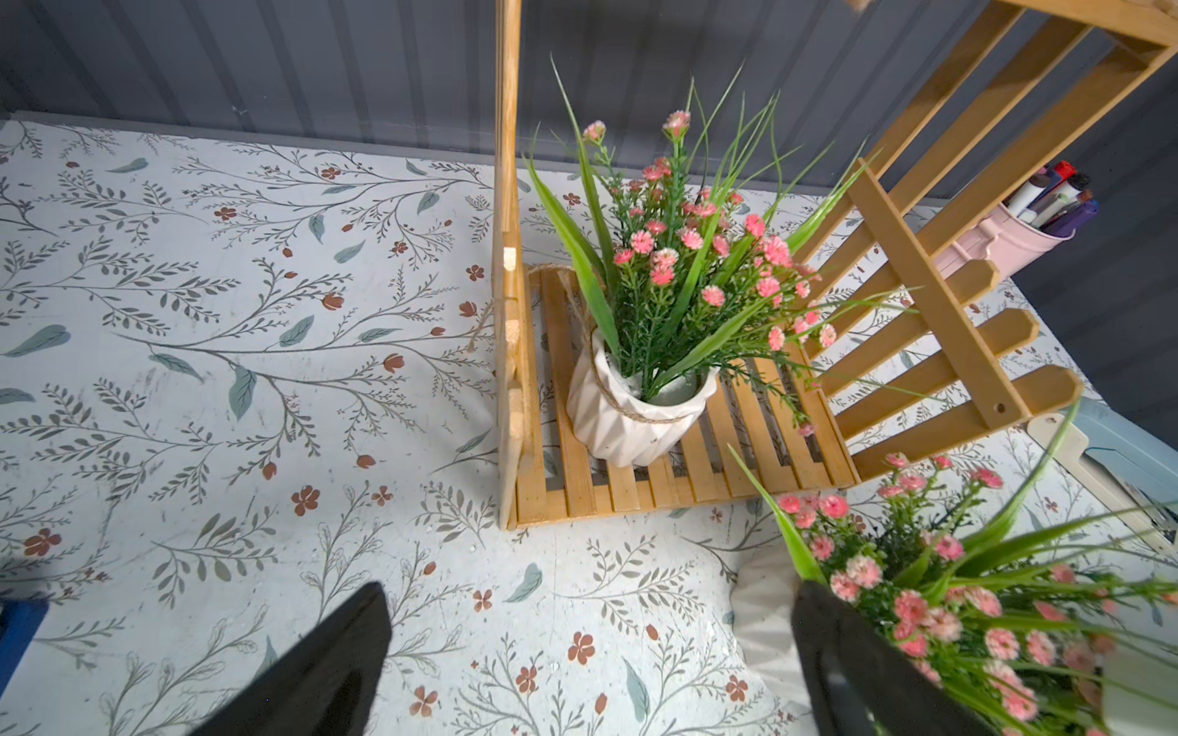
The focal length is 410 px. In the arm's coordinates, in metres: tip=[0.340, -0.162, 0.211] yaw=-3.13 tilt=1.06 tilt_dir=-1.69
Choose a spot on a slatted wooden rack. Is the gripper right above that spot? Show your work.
Slatted wooden rack: at (795, 463)
Going straight down, the gripper lands at: (520, 632)
Error right in the picture: about 0.209 m
Error up in the picture: about 0.110 m
Picture right, in the arm's axes = (cos(yaw), sin(yaw)) = (cos(-3.13), sin(-3.13)) = (-1.000, -0.012)
Picture up, in the arm's axes = (-sin(yaw), cos(yaw)) = (0.012, -1.000)
Move = error right * picture right + error up * picture up = 0.209 * (-1.000, -0.012) + 0.110 * (0.012, -1.000) = (-0.208, -0.113) m
New position = tip + move = (0.340, -0.162) + (-0.208, -0.113) = (0.132, -0.275) m
Distance to move = sqrt((-0.208)^2 + (-0.113)^2) = 0.237 m
Lined up (within 0.02 m)? 0.237 >= 0.02, so no
